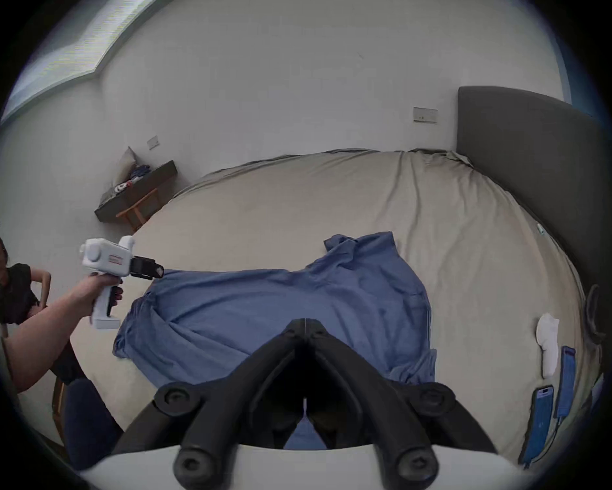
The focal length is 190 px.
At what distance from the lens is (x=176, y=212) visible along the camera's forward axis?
0.83 m

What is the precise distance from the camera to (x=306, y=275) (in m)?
0.37

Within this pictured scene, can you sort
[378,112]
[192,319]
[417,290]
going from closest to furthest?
[417,290] < [192,319] < [378,112]

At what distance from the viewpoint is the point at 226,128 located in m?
1.09

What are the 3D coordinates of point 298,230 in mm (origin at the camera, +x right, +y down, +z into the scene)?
(-19, -40, 500)

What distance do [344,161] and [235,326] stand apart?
93.3cm

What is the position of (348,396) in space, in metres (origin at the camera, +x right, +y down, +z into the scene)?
(0.015, 0.054, 0.051)

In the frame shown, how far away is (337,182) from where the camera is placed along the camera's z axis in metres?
0.71

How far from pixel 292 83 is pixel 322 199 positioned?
88.2 cm

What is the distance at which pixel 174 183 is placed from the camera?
56.83 inches

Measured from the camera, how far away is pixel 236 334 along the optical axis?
29.2 centimetres

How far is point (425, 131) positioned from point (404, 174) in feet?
2.01

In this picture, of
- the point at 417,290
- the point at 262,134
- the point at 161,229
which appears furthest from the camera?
the point at 262,134

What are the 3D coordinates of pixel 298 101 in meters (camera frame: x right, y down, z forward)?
(-0.048, -0.895, 0.942)

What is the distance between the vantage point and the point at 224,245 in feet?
1.67

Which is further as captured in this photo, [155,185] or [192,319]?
[155,185]

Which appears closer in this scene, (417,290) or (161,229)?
(417,290)

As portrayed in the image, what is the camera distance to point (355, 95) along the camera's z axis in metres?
0.86

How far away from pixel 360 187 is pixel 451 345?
58.0 cm

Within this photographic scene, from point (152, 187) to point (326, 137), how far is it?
4.513 ft

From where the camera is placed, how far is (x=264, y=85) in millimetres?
877

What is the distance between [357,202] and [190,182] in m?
1.55
